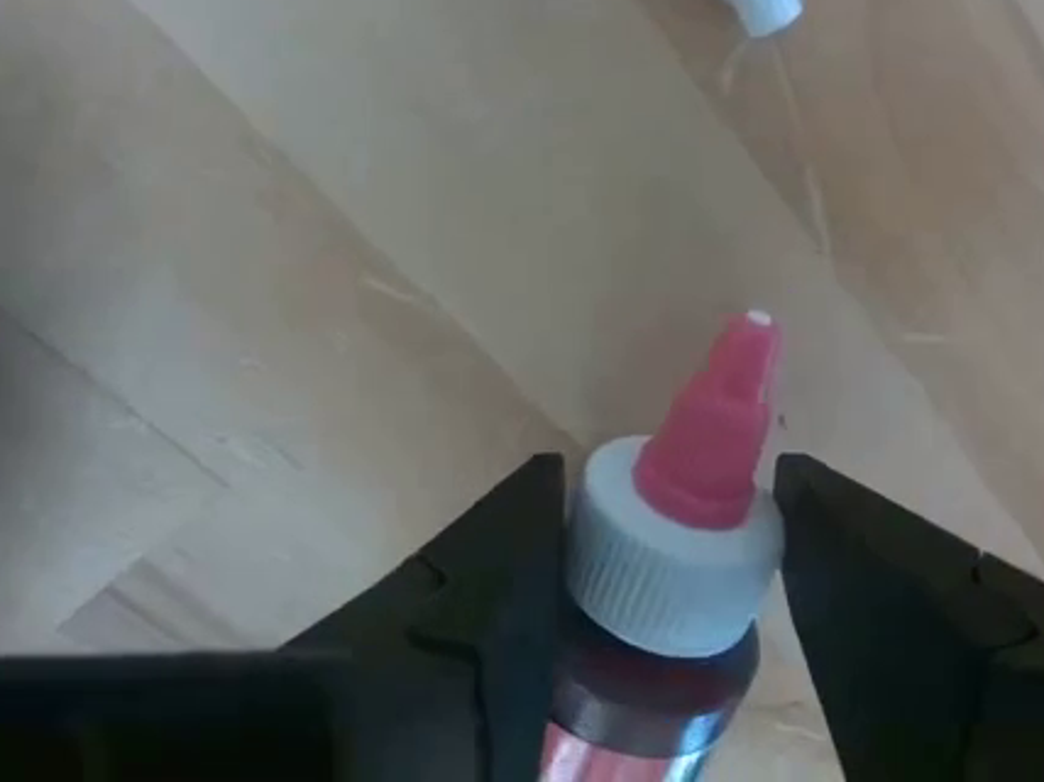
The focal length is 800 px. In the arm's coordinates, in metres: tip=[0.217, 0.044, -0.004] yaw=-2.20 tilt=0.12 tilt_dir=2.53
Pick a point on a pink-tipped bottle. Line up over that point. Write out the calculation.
Pink-tipped bottle: at (676, 524)
Where the gripper would land: (671, 482)
Gap right in the picture ~ -0.001 m
Gap up in the picture ~ 0.005 m (measured parallel to the ground, though from here the point appears below the landing spot)
Picture right, in the arm's axes = (cos(yaw), sin(yaw)) = (cos(-2.20), sin(-2.20)) = (-0.589, -0.808)
Picture up, in the arm's axes = (-sin(yaw), cos(yaw)) = (0.808, -0.589)
Move = gap right * picture right + gap up * picture up = -0.001 * (-0.589, -0.808) + 0.005 * (0.808, -0.589) = (0.005, -0.002) m
Target = tip + move = (0.217, 0.044) + (0.005, -0.002) = (0.222, 0.042) m
Length of the move = sqrt(0.005**2 + (-0.002)**2) = 0.005 m
Lined up to begin with (within 0.02 m)? 0.005 < 0.02, so yes
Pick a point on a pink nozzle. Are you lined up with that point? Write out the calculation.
Pink nozzle: at (698, 460)
Where the gripper would land: (671, 482)
Gap right in the picture ~ 0.001 m
Gap up in the picture ~ 0.012 m
Picture right, in the arm's axes = (cos(yaw), sin(yaw)) = (cos(-2.20), sin(-2.20)) = (-0.589, -0.808)
Picture up, in the arm's axes = (-sin(yaw), cos(yaw)) = (0.808, -0.589)
Move = gap right * picture right + gap up * picture up = 0.001 * (-0.589, -0.808) + 0.012 * (0.808, -0.589) = (0.009, -0.008) m
Target = tip + move = (0.217, 0.044) + (0.009, -0.008) = (0.226, 0.036) m
Length of the move = sqrt(0.009**2 + (-0.008)**2) = 0.012 m
Lined up (within 0.02 m)? 0.012 < 0.02, so yes
